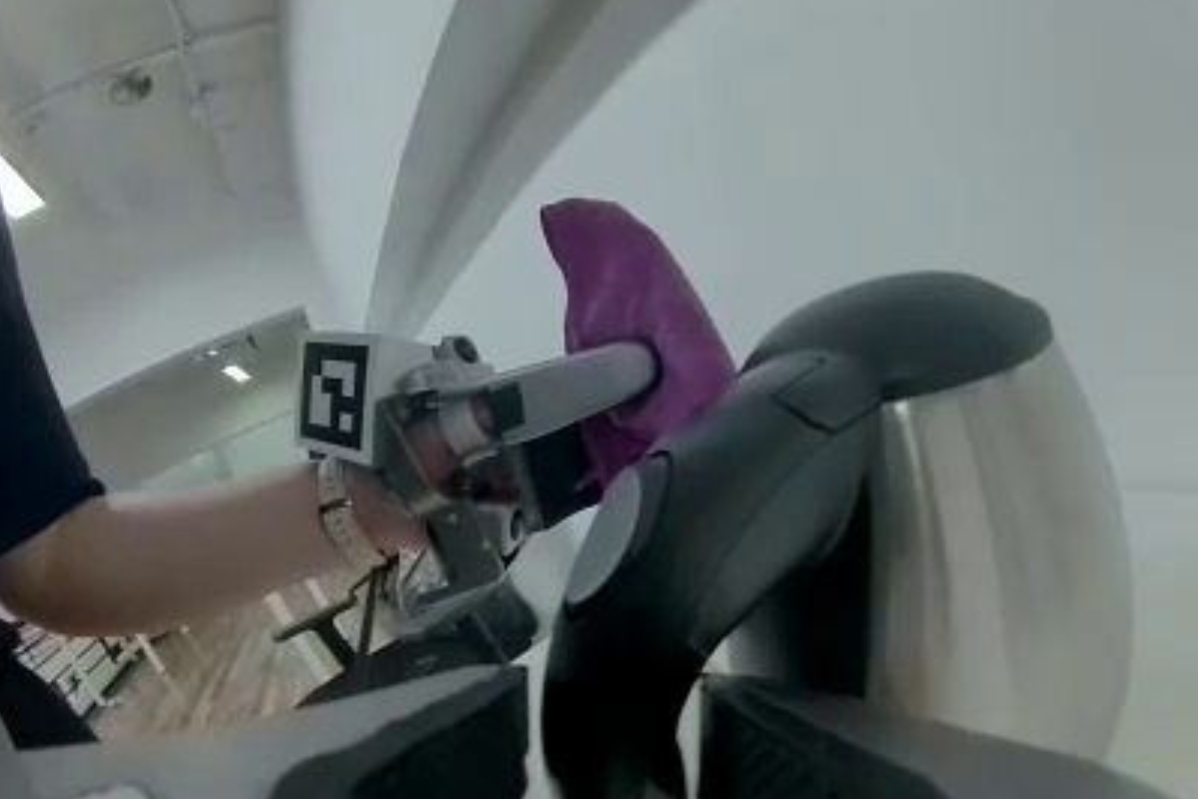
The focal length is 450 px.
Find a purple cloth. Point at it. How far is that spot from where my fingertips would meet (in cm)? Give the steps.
Where the fingertips would meet: at (577, 671), depth ≈ 10.7 cm
Purple cloth: at (629, 286), depth ≈ 19.8 cm
Ahead = object depth − fingertip depth = 19.8 − 10.7 = 9.1 cm
Right of the fingertips ≈ 1.7 cm
Down from the fingertips ≈ -13.1 cm
Straight-line distance = √(ahead² + right² + down²) = √(9.1² + 1.7² + (-13.1)²) = 16.0 cm
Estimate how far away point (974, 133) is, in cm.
24.5
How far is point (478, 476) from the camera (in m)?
0.216
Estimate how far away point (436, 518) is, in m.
0.214
